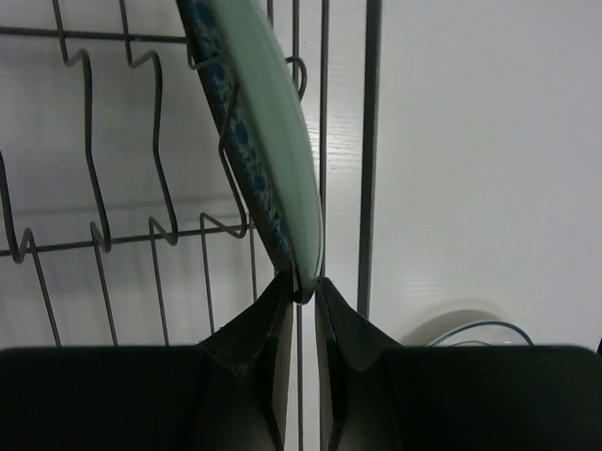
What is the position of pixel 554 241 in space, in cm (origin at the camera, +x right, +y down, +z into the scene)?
(25.2, 1.2, 37.5)

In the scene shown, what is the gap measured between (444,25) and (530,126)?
0.408ft

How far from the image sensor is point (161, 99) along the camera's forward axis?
219mm

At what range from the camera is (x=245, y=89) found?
0.11 m

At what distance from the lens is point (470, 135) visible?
11.93 inches

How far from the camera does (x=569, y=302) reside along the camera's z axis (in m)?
0.41

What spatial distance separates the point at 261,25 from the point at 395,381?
0.10 metres

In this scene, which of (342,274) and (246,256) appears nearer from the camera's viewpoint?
(246,256)

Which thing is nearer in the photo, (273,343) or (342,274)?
(273,343)

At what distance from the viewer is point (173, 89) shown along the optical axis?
0.22 meters

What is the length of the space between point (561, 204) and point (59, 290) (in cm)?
43.2

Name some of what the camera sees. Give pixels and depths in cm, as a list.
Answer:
- teal plate (268, 122): 11.5 cm

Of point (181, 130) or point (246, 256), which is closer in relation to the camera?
point (181, 130)

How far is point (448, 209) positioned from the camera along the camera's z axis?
1.038ft

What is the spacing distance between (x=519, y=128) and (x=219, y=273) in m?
0.28

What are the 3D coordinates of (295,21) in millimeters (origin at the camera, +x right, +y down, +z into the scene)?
(-8, -132, 232)

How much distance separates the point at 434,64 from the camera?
27.4 cm

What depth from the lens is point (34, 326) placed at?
230 mm
